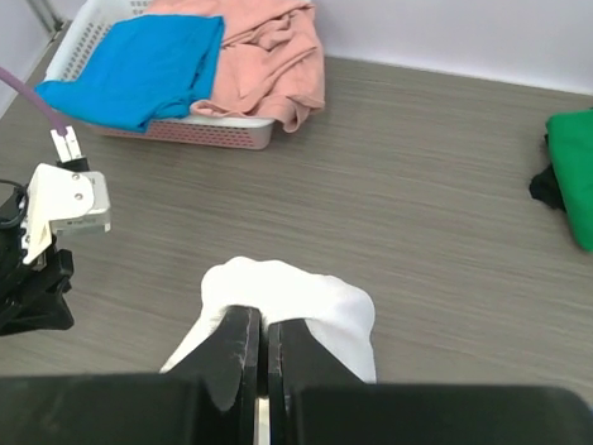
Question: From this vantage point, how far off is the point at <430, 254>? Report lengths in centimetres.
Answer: Roughly 62.2 cm.

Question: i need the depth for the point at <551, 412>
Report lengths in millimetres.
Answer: Roughly 34 mm.

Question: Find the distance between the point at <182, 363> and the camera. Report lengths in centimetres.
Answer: Roughly 9.2 cm.

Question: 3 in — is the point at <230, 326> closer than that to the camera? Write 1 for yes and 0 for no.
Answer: 0

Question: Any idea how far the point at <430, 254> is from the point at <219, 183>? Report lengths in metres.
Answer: Roughly 0.302 m.

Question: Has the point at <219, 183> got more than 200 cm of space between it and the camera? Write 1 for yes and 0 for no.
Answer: 0

